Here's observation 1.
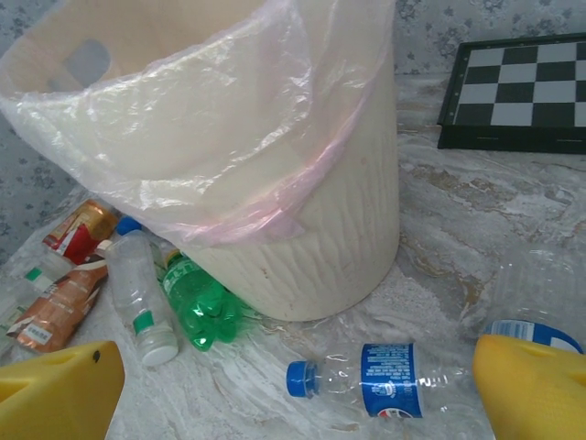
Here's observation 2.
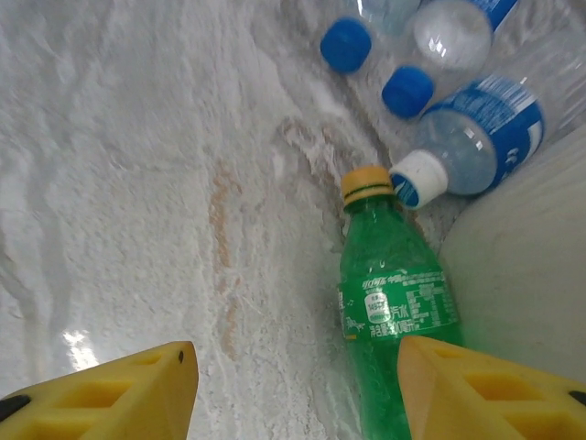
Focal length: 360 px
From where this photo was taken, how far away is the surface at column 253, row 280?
About 221 millimetres
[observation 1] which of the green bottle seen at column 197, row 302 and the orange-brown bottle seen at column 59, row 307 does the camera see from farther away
The orange-brown bottle
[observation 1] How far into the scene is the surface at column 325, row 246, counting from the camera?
About 270 millimetres
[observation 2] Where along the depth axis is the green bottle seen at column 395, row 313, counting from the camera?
About 167 millimetres
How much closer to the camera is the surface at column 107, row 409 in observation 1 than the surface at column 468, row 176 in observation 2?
128 millimetres
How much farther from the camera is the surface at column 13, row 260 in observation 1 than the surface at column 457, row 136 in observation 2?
407 millimetres
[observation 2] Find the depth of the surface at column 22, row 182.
About 219 millimetres
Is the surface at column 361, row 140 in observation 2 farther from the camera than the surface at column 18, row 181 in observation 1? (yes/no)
No
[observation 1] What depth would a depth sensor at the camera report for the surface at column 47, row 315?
About 431 millimetres
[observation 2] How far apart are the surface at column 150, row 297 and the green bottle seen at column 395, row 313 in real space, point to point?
About 140 millimetres
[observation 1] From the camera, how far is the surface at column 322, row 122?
About 181 millimetres
